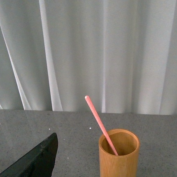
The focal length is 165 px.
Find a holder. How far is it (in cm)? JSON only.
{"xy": [118, 162], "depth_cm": 29.8}
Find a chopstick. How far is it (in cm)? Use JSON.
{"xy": [100, 124], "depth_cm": 33.5}
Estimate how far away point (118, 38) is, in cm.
50.2
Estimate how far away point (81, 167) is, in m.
0.426
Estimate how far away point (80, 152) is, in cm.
47.0
